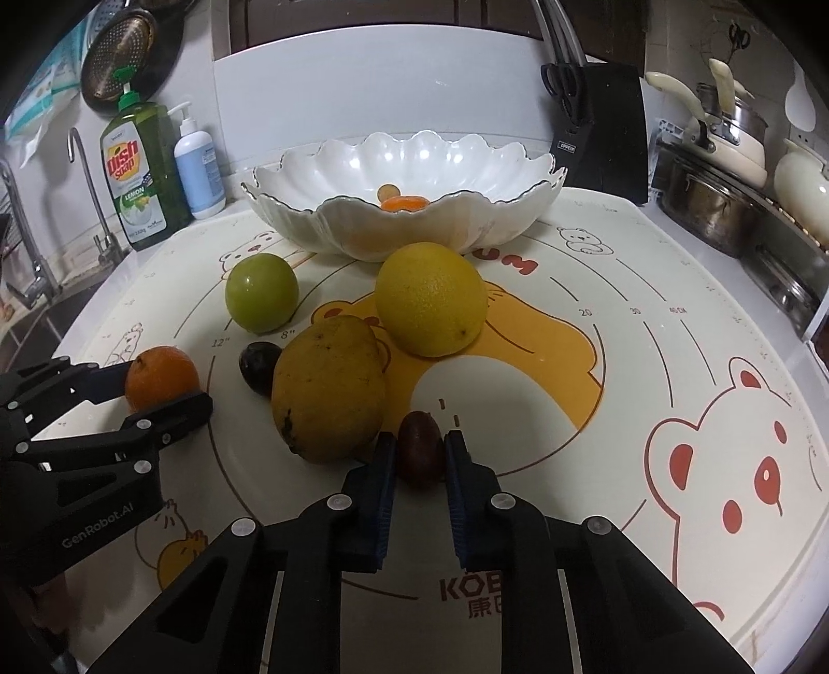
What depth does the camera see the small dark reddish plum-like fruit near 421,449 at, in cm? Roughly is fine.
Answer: ~11 centimeters
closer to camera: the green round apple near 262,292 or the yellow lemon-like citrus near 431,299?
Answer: the yellow lemon-like citrus
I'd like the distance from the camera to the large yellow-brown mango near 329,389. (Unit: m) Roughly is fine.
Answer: ~0.11 meters
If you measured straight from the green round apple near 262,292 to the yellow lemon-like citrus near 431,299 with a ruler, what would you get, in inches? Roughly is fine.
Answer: ~4 inches
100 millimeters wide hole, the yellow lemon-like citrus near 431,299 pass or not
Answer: yes
